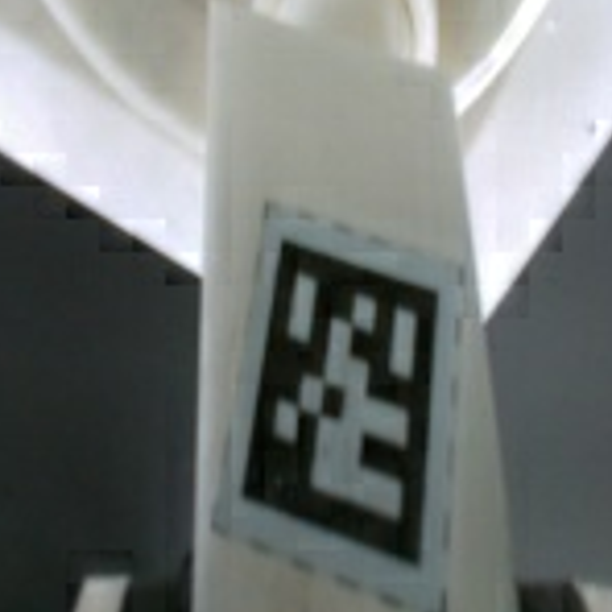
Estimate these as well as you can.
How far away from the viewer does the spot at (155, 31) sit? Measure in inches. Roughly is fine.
About 5 inches from the camera.
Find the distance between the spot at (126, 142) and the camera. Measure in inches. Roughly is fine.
It's about 5 inches away.
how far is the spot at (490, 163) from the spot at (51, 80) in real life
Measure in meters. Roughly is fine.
Somewhere around 0.08 meters.
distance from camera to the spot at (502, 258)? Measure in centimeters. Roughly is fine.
Its depth is about 13 centimeters.
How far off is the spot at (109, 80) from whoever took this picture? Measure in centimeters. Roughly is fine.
12 centimeters from the camera.
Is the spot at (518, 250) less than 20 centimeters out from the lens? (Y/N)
Y.
